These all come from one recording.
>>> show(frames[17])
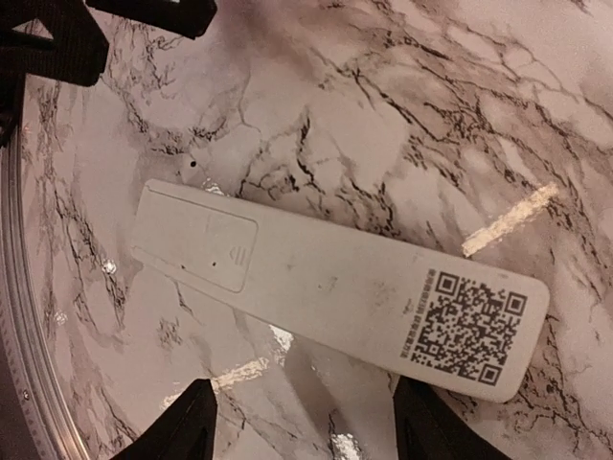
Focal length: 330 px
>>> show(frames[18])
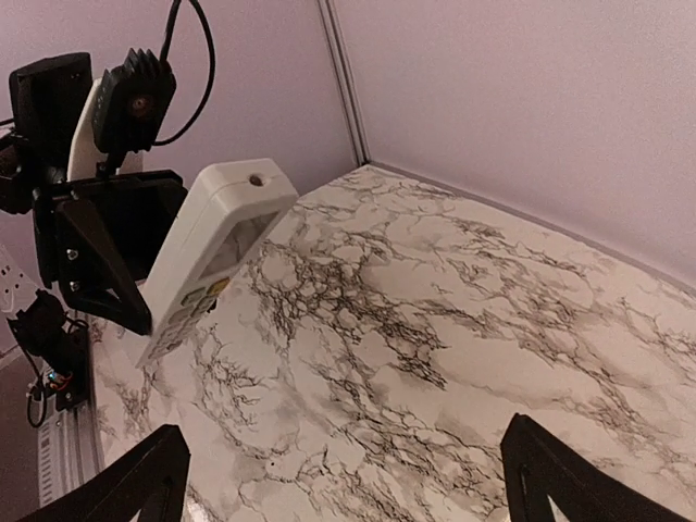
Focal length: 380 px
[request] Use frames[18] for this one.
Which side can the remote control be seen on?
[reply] Left
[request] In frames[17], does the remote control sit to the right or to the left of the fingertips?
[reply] Right
